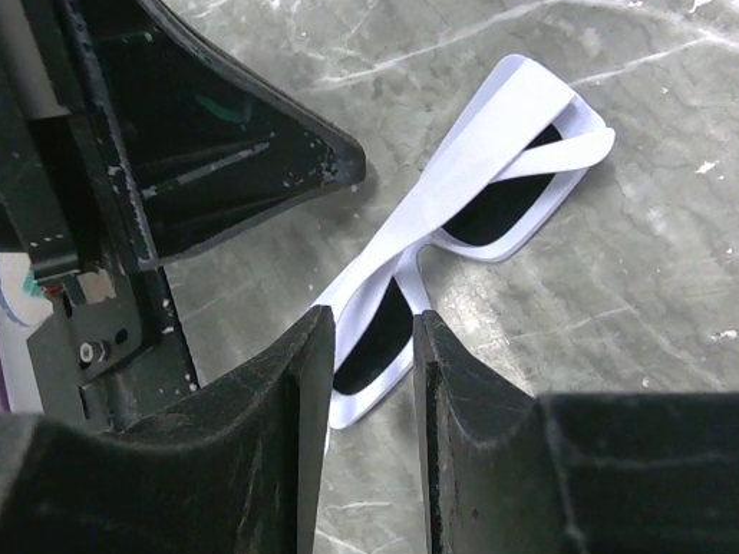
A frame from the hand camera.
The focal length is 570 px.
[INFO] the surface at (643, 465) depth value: 3.4 centimetres
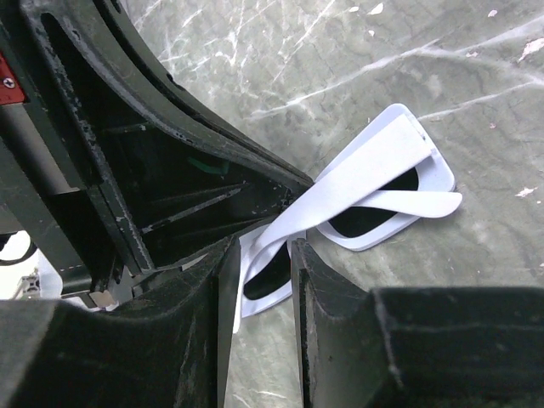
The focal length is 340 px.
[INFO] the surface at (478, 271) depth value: 12.1 centimetres
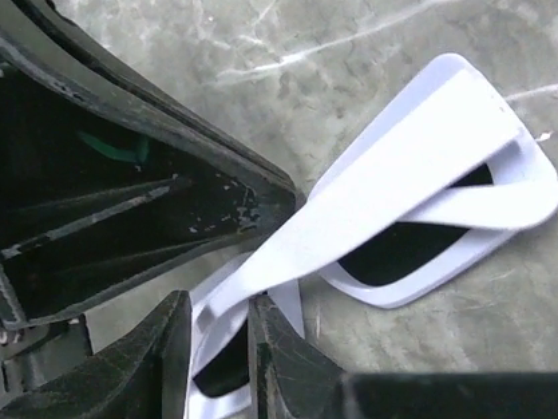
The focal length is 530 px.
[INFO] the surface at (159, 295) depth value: 21.2 centimetres
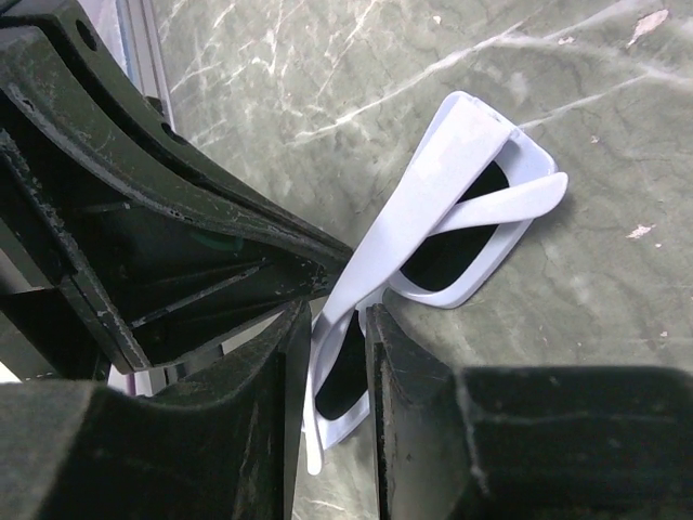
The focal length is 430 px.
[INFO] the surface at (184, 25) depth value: 30.3 centimetres
